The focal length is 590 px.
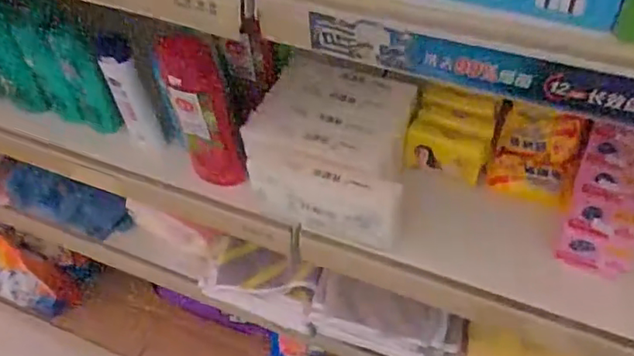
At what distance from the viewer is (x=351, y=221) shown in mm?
692

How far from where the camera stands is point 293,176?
27.91 inches

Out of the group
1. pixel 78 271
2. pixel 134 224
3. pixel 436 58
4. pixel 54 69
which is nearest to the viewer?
pixel 436 58

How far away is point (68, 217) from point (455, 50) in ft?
2.980

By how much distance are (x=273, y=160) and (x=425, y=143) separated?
194mm

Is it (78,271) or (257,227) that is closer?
(257,227)

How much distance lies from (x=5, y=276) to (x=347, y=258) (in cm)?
92.3

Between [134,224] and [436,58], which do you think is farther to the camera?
[134,224]

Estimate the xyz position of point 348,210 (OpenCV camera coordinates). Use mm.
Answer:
(36, 37, 679)

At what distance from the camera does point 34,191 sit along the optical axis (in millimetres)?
1129

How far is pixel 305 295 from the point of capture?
904 millimetres

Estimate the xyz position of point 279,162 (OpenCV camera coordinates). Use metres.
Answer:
(-0.046, -0.019, 0.715)

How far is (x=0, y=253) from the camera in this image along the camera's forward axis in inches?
52.40

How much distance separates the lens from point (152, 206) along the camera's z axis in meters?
1.004

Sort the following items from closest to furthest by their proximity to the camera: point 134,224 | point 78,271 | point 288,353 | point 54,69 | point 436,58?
point 436,58, point 54,69, point 134,224, point 288,353, point 78,271

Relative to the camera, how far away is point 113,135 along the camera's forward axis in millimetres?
877

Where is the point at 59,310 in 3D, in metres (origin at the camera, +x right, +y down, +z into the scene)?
(-0.625, 0.323, 1.425)

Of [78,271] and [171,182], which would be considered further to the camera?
[78,271]

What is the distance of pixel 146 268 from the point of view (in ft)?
3.588

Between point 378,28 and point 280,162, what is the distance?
0.309 m

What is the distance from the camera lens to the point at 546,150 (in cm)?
73.1

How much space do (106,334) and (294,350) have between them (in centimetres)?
51.7

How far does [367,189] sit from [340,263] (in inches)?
6.77
